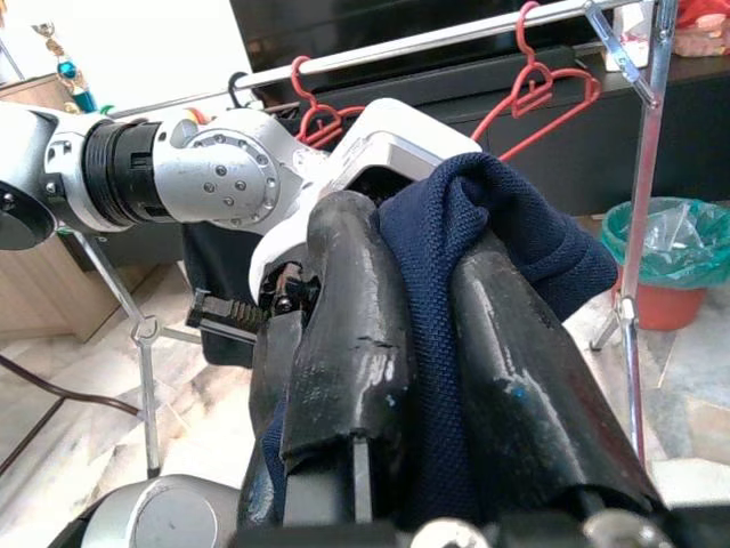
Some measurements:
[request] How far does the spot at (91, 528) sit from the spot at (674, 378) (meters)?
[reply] Approx. 1.056 m
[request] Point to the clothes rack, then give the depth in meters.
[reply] (456, 37), 0.636 m
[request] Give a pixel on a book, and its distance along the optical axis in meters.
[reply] I don't see the book anywhere in the frame.
